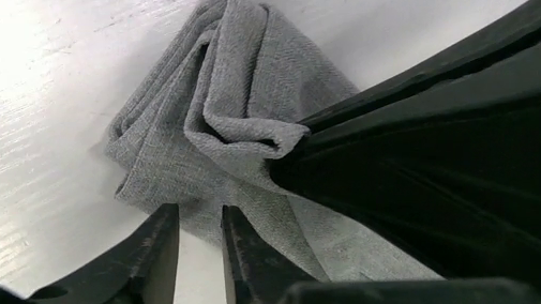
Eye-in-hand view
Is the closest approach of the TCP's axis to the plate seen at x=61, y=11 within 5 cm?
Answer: I'd need a view that shows the plate, and this one doesn't.
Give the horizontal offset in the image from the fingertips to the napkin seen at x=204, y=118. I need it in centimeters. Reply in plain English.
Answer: The lateral move that lines the hand up with the napkin seen at x=204, y=118 is 0.2 cm right.
